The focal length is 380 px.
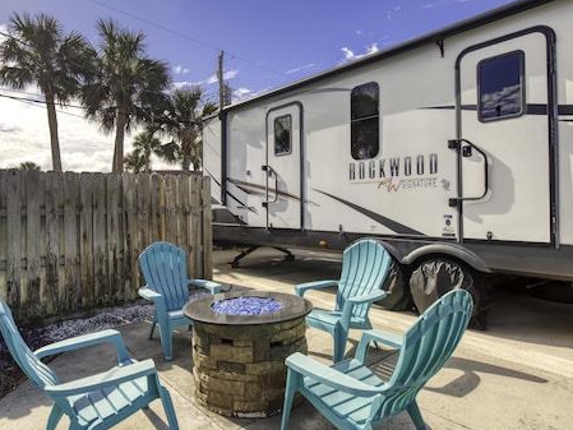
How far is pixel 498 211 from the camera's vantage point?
13.4ft

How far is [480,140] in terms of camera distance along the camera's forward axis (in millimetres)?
4160

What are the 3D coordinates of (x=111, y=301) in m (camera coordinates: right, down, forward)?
(-2.34, 1.16, 4.85)

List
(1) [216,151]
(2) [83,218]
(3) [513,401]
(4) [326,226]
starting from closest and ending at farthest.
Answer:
(3) [513,401] < (2) [83,218] < (4) [326,226] < (1) [216,151]

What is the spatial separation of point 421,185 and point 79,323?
13.9 ft

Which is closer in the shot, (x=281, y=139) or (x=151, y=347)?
(x=151, y=347)

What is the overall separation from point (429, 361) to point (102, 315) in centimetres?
393

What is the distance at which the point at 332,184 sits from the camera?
5.47 metres

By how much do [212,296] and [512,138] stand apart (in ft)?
10.7

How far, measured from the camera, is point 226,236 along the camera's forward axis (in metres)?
7.15

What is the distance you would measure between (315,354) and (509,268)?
2.13 m

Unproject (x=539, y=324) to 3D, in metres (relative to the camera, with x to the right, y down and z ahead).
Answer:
(2.78, 1.21, 4.69)

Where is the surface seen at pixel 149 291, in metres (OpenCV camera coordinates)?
(-1.28, 0.71, 3.43)

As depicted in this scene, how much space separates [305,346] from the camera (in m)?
2.72

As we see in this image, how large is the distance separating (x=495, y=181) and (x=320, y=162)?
7.34ft

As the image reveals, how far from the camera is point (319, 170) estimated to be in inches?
221

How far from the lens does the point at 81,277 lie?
4.57 metres

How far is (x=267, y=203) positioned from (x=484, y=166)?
3219 millimetres

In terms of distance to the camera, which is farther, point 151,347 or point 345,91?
point 345,91

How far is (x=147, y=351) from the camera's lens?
11.5 feet

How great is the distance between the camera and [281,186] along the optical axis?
6.13 m

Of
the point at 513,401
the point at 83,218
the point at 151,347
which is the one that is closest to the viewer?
the point at 513,401

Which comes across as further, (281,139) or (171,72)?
(171,72)
